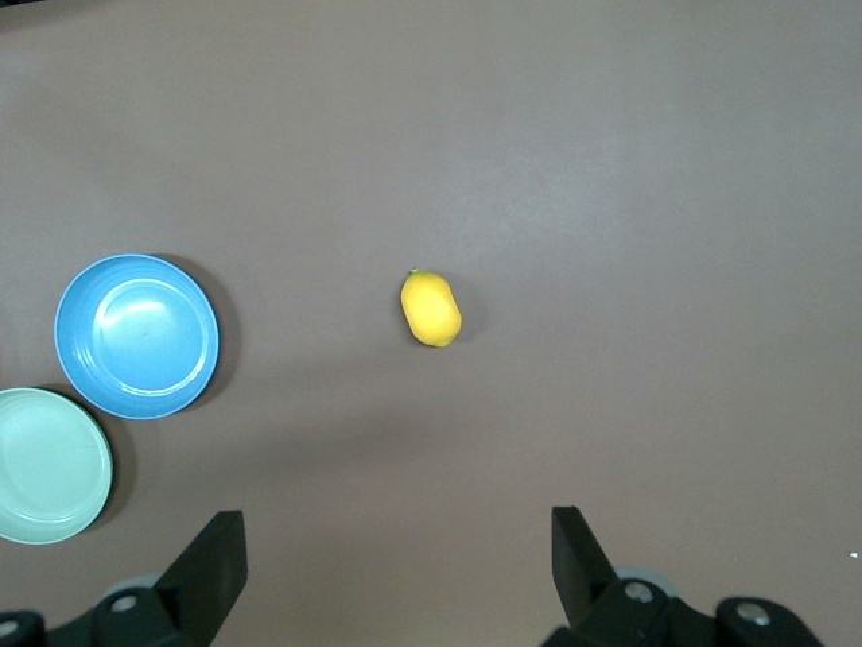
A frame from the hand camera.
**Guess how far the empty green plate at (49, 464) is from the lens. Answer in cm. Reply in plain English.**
From the viewpoint of this photo, the empty green plate at (49, 464) is 64.9 centimeters away.

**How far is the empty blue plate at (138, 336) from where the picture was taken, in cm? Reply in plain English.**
The empty blue plate at (138, 336) appears at a camera distance of 62.5 centimeters.

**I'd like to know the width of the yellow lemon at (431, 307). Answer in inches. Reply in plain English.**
Edge to edge, the yellow lemon at (431, 307) spans 2.2 inches.

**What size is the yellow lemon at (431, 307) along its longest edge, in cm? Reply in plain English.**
The longest measurement of the yellow lemon at (431, 307) is around 9.0 centimeters.

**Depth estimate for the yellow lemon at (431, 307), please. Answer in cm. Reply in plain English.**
The z-distance from the camera to the yellow lemon at (431, 307) is 56.0 centimeters.

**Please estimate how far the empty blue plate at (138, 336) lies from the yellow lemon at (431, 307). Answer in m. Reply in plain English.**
The distance of the empty blue plate at (138, 336) from the yellow lemon at (431, 307) is about 0.362 meters.

